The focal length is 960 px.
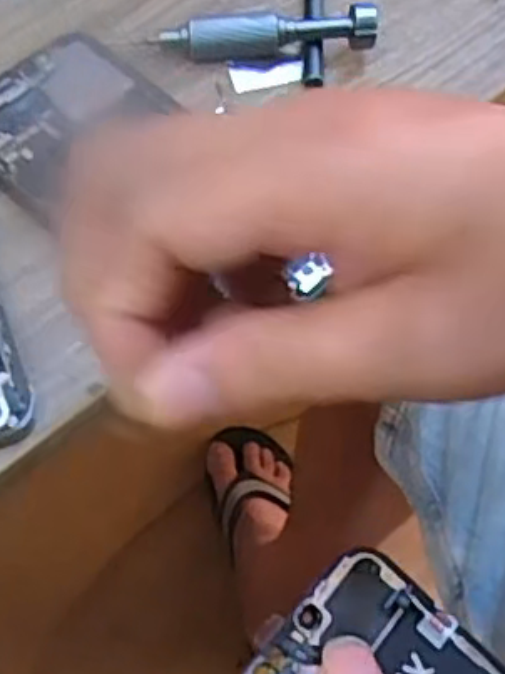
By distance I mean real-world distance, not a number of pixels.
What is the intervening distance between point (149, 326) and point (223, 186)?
37mm

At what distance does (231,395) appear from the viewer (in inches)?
8.86

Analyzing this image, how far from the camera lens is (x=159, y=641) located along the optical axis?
3.104ft

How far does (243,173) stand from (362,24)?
0.623 feet

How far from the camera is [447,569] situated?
0.538m

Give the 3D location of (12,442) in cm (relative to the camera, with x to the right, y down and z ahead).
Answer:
(-7.4, 3.2, 28.8)

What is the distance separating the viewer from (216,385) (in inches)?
8.84

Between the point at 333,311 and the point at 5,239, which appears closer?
the point at 333,311

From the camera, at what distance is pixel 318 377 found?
219mm

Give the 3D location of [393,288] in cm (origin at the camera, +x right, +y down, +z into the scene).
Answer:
(3.1, -1.1, 21.1)

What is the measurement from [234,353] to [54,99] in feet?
0.577

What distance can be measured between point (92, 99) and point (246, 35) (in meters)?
0.066

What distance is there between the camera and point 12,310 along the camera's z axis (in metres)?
0.310

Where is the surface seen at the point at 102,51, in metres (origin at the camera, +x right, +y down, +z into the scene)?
(-0.058, -0.110, 0.367)

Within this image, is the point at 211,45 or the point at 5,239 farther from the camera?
the point at 211,45

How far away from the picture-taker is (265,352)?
0.725 feet

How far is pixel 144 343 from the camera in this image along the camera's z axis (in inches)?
8.74

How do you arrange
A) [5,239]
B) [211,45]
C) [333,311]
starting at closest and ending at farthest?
[333,311]
[5,239]
[211,45]

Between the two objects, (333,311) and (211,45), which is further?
(211,45)

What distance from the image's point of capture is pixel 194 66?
37.3 cm

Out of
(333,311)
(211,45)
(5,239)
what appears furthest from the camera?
(211,45)

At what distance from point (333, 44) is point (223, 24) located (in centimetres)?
4.5

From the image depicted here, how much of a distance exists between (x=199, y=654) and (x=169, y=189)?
82.2 cm
